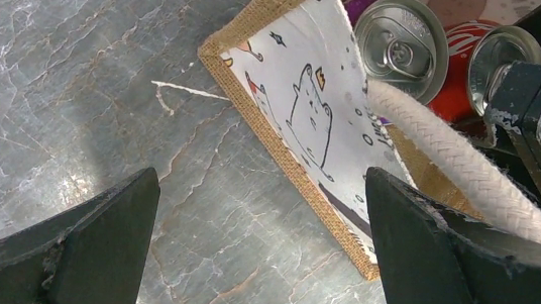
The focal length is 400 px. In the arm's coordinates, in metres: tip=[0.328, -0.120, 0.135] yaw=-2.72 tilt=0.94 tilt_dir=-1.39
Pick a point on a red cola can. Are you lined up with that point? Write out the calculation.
Red cola can: pixel (482, 46)
Spot straight below the gripper: (204, 154)
Offset right in the picture ≈ 0.116 m
Offset up in the picture ≈ 0.056 m
Picture right, in the arm's axes = (cos(yaw), sin(yaw)) = (cos(-2.72), sin(-2.72)) = (-0.912, -0.409)
Picture up, in the arm's axes = (-sin(yaw), cos(yaw)) = (0.409, -0.912)
Move = offset right * picture right + offset up * picture up = 0.116 * (-0.912, -0.409) + 0.056 * (0.409, -0.912) = (-0.083, -0.099) m
Goal = tip + move = (0.328, -0.120) + (-0.083, -0.099) = (0.245, -0.219) m
Distance to move = sqrt((-0.083)^2 + (-0.099)^2) = 0.129 m
Lined up (within 0.02 m)? 0.129 >= 0.02, so no
